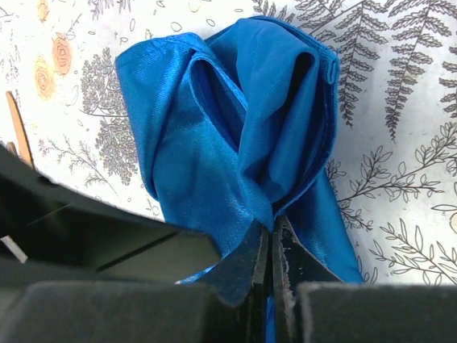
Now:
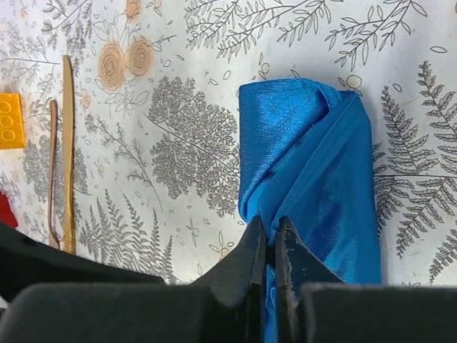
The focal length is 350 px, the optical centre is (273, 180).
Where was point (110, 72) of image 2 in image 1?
[43, 85]
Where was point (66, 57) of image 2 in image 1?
[8, 93]
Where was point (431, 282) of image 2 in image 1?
[394, 138]
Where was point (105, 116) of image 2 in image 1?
[52, 133]
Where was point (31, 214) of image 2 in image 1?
hidden
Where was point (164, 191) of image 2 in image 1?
[117, 181]
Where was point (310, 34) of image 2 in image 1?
out of view
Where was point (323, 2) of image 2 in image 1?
out of view
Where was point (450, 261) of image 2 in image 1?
[404, 101]
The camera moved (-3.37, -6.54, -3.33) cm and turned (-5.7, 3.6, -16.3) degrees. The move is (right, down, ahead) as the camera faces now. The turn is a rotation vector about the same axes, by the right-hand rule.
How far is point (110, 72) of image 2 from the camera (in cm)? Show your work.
In image 1: (43, 85)
Lens distortion: small
Corrected for the turn = (43, 85) rotated by (5.7, -3.6, 16.3) degrees = (44, -29)
Parallax in y = -29 - 72 = -101 px
Pixels from centre = -29 - 180 = -209 px
Depth = (focal length × move down - pixels from centre × move ahead) / parallax = (350 × (-6.54) - (-209) × (-3.33)) / (-101) = (-2289 - 695.97) / (-101) = -2984.97 / (-101) = 29.6 cm
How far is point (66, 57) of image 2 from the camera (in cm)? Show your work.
In image 1: (8, 93)
Lens distortion: small
Corrected for the turn = (8, 93) rotated by (5.7, -3.6, 16.3) degrees = (4, -32)
Parallax in y = -32 - 57 = -89 px
Pixels from centre = -32 - 180 = -212 px
Depth = (focal length × move down - pixels from centre × move ahead) / parallax = (350 × (-6.54) - (-212) × (-3.33)) / (-89) = (-2289 - 705.96) / (-89) = -2994.96 / (-89) = 33.7 cm
